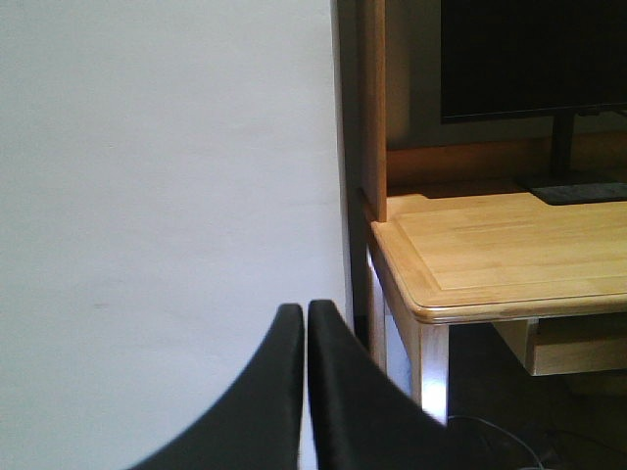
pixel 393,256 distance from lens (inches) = 28.4
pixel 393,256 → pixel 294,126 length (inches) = 10.4
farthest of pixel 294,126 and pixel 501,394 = pixel 501,394
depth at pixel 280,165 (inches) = 32.2
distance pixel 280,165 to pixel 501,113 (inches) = 16.0
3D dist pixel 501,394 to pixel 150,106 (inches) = 50.8
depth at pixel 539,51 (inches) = 33.0
